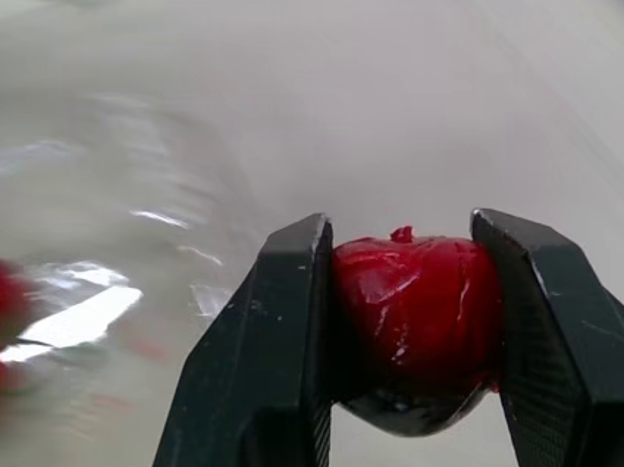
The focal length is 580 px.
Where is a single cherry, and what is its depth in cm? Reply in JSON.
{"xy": [416, 315], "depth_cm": 7.6}
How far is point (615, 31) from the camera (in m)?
0.375
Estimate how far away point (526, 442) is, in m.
0.073
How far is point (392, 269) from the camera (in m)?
0.080
